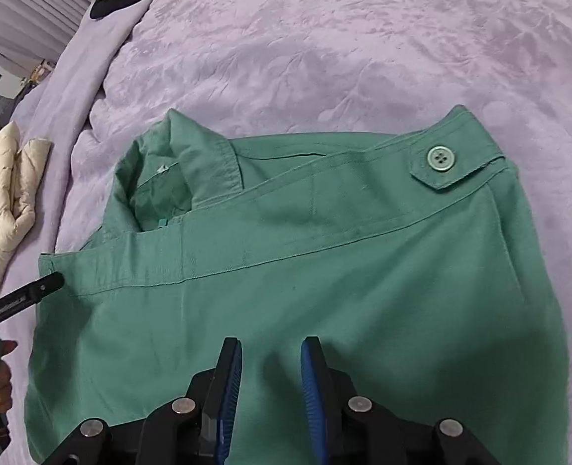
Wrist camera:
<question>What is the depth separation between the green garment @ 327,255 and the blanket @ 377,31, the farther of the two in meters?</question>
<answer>Around 0.03 m deeper.</answer>
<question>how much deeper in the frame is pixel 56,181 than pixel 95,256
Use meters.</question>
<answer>Looks like 0.11 m.</answer>
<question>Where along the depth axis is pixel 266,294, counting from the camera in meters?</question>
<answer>Roughly 0.20 m from the viewpoint.</answer>
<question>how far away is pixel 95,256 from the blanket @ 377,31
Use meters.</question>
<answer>Looks like 0.36 m.</answer>
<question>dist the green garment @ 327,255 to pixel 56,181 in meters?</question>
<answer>approx 0.46 m</answer>
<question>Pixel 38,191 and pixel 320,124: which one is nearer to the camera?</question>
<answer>Pretty sure it's pixel 320,124.</answer>
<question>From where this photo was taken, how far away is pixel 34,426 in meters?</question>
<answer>It's about 0.23 m away.</answer>
